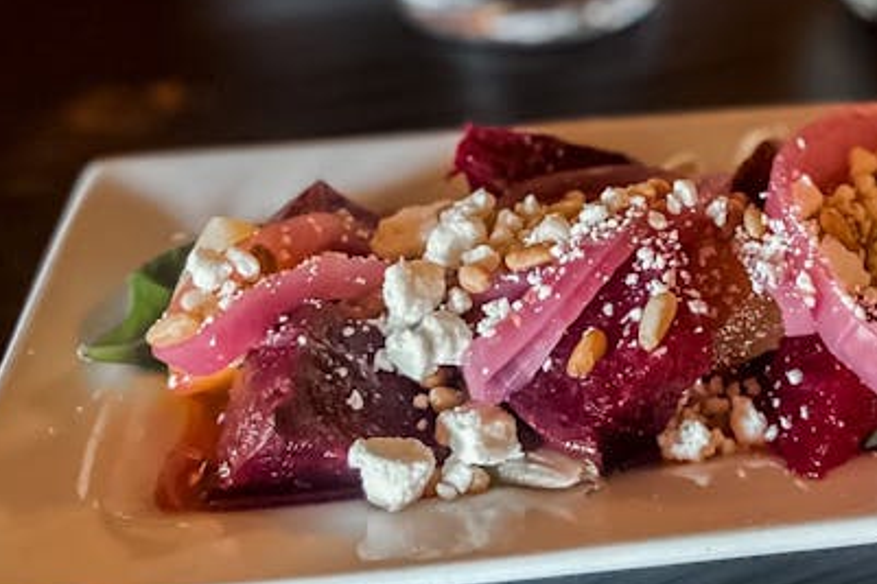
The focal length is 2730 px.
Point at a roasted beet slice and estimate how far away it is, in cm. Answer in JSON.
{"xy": [639, 342], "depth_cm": 51.0}
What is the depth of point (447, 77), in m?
0.66
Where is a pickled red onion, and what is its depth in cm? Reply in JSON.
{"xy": [867, 324], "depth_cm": 51.1}
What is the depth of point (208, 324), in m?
0.52
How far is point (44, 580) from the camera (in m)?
0.48
